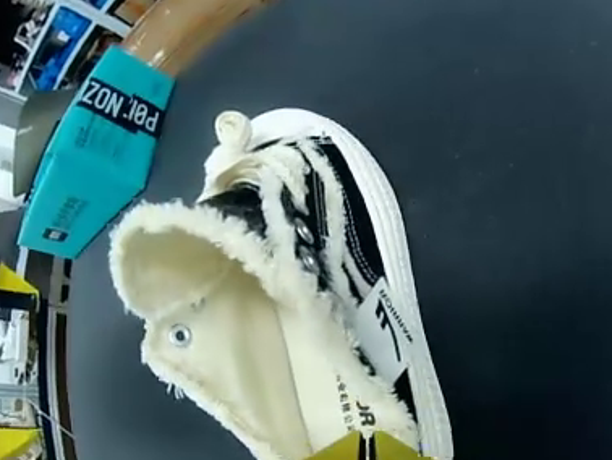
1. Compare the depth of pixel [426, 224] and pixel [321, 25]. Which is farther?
Pixel [321, 25]
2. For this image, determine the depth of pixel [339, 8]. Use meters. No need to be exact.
0.32 m
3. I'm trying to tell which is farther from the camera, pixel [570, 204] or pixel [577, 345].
Pixel [570, 204]
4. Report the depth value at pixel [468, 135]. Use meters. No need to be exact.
0.19 m
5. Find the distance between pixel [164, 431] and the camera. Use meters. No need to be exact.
0.27 m
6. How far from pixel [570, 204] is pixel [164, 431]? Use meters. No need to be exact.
0.37 m
